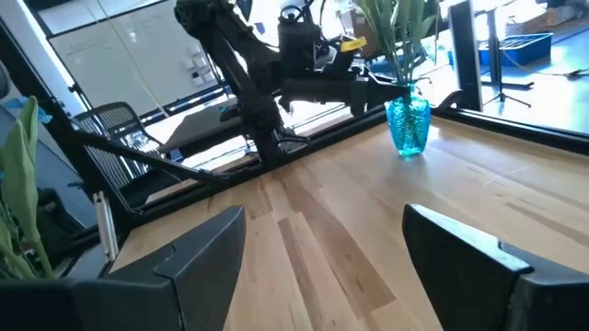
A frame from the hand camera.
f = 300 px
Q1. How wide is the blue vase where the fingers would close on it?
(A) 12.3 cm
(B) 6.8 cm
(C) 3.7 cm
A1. (B) 6.8 cm

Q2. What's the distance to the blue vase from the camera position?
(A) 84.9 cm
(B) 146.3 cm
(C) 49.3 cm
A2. (C) 49.3 cm

